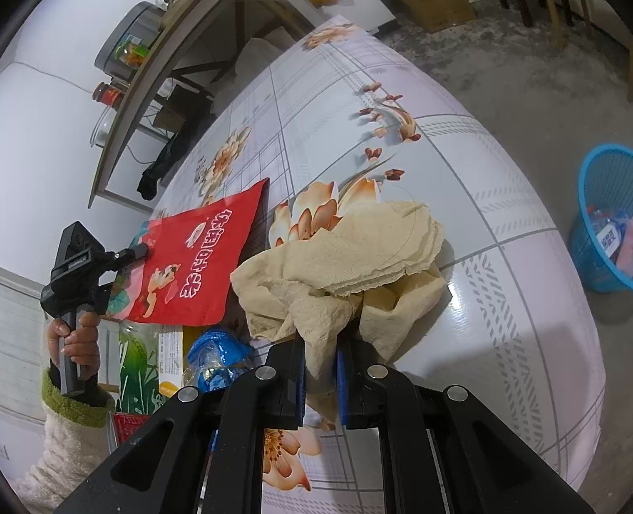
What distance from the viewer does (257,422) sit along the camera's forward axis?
5.7 cm

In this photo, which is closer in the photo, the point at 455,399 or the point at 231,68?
the point at 455,399

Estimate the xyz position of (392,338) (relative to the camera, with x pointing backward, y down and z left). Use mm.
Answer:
(-103, 35, -33)

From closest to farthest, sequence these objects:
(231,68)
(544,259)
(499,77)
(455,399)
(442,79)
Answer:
(455,399)
(544,259)
(499,77)
(442,79)
(231,68)

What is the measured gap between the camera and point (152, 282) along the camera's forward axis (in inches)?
7.30

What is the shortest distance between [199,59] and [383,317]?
5.884 ft

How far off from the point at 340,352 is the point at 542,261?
0.110 meters

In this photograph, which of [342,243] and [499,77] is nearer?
[342,243]

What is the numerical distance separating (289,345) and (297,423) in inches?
1.36

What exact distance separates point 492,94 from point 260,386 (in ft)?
3.133

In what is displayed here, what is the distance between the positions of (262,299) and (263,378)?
0.046m

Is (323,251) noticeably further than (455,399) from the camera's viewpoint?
Yes

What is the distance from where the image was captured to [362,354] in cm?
8.8

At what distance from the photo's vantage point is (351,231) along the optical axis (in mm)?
106

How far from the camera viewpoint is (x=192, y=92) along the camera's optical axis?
1.390 meters

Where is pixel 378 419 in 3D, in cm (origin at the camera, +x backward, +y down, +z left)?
(-6.3, 4.8, -1.8)

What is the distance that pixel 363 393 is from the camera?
0.231 ft

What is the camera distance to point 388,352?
10.7 cm

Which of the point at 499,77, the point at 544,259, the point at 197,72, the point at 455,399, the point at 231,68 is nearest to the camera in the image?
the point at 455,399

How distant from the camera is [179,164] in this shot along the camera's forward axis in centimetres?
92.2

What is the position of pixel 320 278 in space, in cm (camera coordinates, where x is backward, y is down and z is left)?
(-9.8, 0.8, -0.1)

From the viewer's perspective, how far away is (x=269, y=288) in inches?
4.45

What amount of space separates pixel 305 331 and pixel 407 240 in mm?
53
